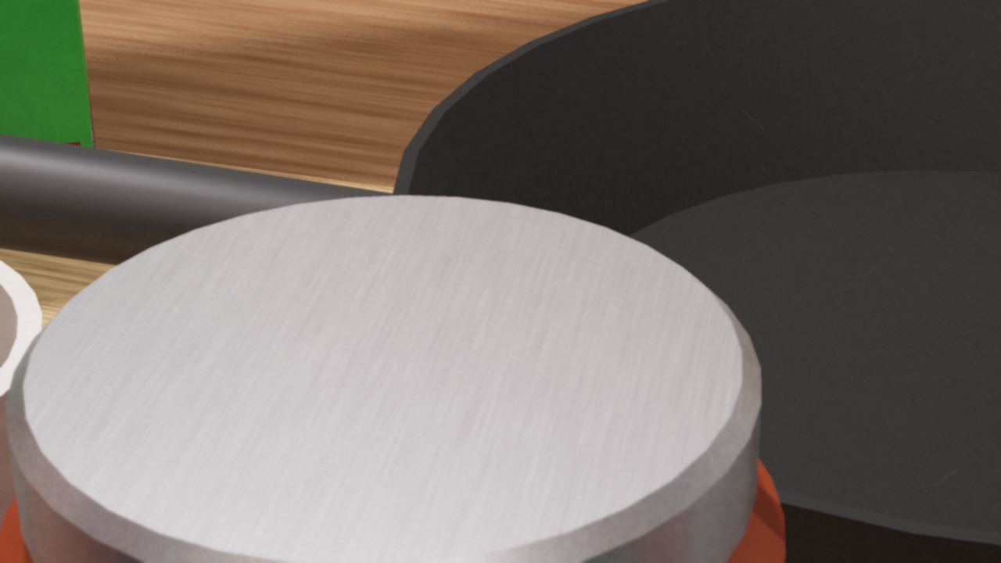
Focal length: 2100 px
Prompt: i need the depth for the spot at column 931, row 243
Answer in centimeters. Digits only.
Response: 47.0

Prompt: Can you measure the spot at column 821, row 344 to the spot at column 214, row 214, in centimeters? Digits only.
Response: 12.8

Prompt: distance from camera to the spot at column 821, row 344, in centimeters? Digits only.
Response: 43.2

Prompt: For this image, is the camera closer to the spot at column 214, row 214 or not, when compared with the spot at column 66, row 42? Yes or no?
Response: Yes

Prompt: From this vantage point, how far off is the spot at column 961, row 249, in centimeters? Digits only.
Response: 46.8

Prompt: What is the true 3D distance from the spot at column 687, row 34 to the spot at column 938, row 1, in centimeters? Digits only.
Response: 6.3

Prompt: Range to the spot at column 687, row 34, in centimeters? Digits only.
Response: 49.2

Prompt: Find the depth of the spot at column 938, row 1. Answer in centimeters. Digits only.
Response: 50.4

